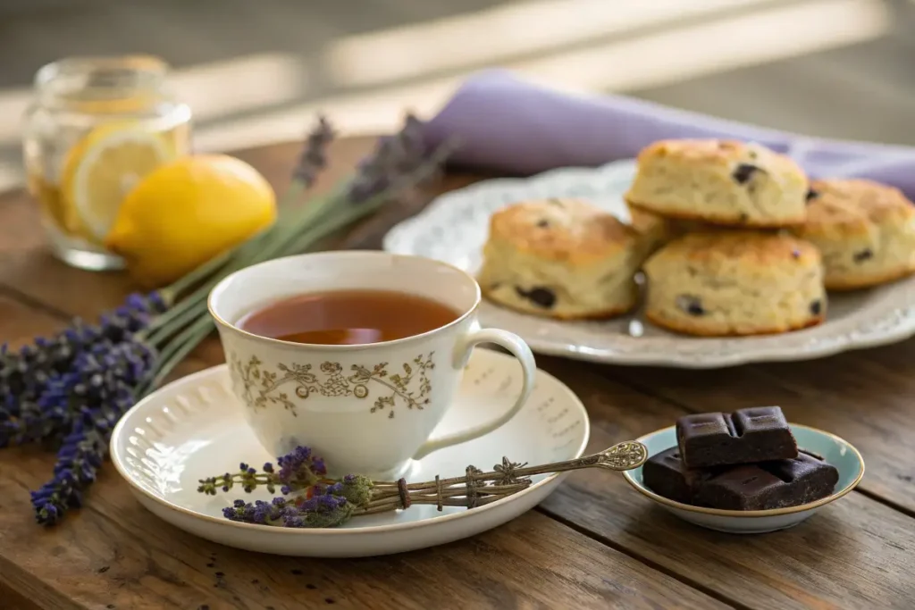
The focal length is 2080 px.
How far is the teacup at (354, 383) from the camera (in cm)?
82.2
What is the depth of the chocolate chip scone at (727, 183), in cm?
98.4
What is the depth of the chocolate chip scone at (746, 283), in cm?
96.6
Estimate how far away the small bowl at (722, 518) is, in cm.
81.8
